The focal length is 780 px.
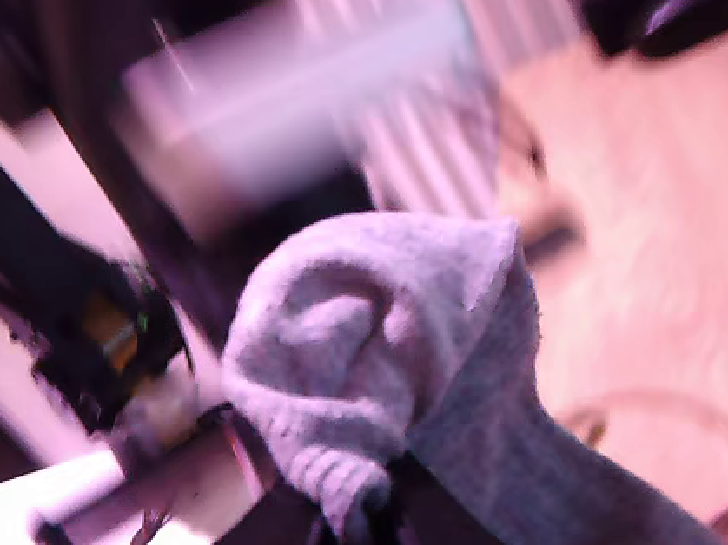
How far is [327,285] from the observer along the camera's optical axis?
11.4 cm

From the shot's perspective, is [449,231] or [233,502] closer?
[449,231]

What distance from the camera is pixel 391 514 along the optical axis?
10.1cm

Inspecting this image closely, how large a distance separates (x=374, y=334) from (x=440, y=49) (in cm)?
6.6

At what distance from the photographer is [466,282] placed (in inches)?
4.73

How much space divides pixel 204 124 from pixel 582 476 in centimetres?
9.0

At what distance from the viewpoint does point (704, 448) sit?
0.332m

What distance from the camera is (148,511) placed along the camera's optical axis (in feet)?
0.623

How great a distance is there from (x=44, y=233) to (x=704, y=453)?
0.357m

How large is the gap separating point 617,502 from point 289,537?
0.228 feet

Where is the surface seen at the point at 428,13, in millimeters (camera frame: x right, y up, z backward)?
(12, 49, -150)

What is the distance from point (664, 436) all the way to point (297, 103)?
270mm

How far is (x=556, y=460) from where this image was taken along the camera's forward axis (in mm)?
135

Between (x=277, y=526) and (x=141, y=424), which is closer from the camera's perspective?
(x=277, y=526)

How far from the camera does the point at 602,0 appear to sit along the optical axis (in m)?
0.730

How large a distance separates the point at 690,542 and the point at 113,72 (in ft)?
0.507

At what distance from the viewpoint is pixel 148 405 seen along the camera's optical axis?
483mm

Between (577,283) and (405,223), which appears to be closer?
(405,223)

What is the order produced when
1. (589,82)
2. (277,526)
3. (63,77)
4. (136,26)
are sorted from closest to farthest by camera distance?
1. (277,526)
2. (136,26)
3. (63,77)
4. (589,82)

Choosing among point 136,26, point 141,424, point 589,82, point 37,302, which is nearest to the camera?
point 136,26

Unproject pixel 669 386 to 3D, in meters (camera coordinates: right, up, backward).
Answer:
(0.143, -0.053, -0.371)

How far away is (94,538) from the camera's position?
0.598 ft

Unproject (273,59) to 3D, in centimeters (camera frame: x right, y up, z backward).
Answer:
(-1.6, 3.9, -14.3)
